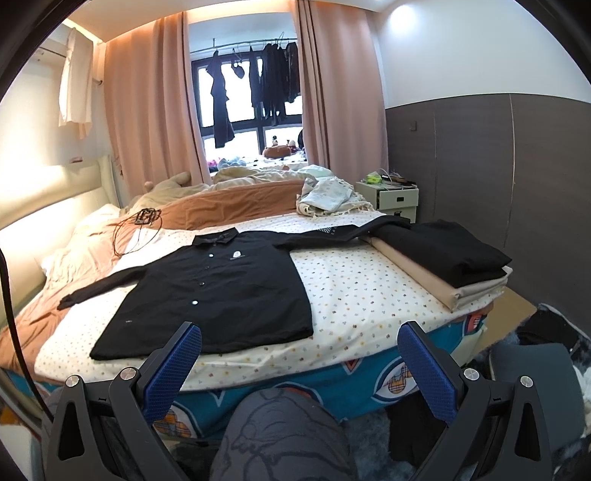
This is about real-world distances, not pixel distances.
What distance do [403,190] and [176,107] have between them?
2036 mm

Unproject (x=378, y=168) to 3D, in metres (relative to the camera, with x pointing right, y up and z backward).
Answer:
(0.801, 0.702, -2.093)

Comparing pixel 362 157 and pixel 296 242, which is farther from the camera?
pixel 362 157

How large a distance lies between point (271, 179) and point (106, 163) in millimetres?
1606

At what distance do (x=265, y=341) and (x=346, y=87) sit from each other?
2131mm

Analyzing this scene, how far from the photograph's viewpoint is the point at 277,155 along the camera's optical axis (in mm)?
2538

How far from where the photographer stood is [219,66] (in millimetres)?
1848

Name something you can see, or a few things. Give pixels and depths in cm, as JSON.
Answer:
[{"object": "white nightstand", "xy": [397, 199], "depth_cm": 175.5}]

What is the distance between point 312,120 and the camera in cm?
181.7

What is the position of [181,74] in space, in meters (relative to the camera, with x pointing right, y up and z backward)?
(-0.953, 1.416, -1.426)

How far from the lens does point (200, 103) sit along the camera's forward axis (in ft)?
7.537

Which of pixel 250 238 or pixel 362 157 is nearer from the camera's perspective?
pixel 250 238

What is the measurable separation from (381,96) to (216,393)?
2498 mm

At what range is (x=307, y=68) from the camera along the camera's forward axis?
1611mm

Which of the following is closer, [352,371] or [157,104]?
[352,371]

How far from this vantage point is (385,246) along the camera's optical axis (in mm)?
631

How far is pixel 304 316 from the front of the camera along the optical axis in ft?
1.367

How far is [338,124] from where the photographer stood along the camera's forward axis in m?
1.868
